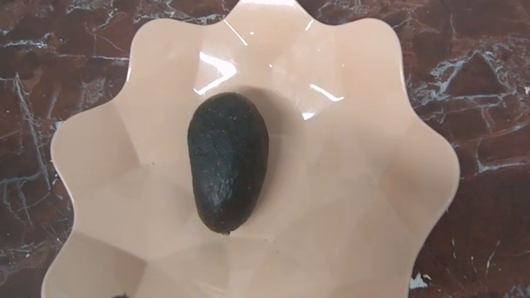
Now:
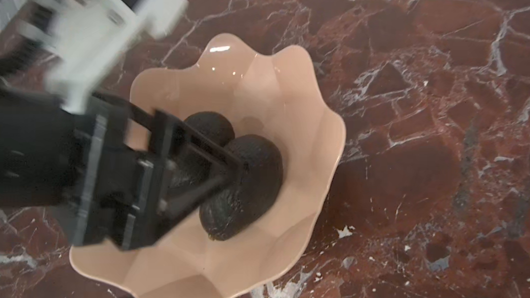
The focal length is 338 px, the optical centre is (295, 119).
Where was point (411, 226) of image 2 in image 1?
[508, 287]
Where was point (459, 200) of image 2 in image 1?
out of view
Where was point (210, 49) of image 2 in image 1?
[246, 2]
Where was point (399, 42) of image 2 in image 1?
[491, 26]
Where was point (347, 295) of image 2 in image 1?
out of view
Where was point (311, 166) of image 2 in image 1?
[387, 194]
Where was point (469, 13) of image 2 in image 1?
out of view
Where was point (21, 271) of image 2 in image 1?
out of view
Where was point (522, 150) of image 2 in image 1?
out of view
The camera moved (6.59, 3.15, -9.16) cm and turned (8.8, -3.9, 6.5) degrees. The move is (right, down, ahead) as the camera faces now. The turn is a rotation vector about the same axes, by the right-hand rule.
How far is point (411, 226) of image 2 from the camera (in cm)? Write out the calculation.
Same point in image 1: (508, 287)
Lens distortion: small, but non-square pixels can throw off triangulation
Estimated depth ≈ 28.1 cm
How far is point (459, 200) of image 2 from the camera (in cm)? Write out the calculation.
Same point in image 1: out of view, so can't triangulate
Estimated depth ≈ 28.2 cm
